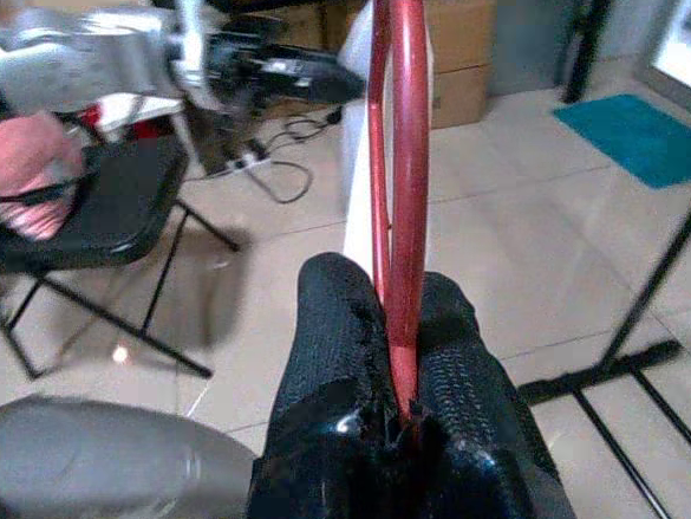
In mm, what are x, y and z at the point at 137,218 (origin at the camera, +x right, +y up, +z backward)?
(-386, 77, -884)

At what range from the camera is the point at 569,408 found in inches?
36.93

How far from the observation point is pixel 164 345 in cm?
100.2

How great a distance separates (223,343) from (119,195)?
38.9 cm

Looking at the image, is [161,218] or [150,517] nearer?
[150,517]

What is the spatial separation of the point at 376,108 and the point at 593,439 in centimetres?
95.8

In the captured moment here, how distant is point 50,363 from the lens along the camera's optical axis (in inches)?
45.12

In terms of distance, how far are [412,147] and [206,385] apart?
1.051 meters

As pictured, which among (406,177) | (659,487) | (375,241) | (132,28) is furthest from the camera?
(659,487)

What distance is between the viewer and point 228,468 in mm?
451

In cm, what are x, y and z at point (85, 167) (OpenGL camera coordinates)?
(-54.5, 19.3, -99.6)

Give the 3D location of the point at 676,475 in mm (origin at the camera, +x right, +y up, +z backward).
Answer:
(585, -382, -857)

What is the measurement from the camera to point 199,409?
990 millimetres

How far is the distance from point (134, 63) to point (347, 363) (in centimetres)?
34.1

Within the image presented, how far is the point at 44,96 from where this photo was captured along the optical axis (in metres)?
0.329

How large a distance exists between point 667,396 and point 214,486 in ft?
2.974

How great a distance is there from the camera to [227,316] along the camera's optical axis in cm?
114.2

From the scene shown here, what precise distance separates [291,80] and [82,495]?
0.326 meters

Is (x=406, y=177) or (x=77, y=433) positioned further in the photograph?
(x=77, y=433)

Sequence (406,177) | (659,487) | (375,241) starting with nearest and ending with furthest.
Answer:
(406,177) < (375,241) < (659,487)

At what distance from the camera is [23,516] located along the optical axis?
330 mm

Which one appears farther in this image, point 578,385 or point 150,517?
point 578,385

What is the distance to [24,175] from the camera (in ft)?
2.793
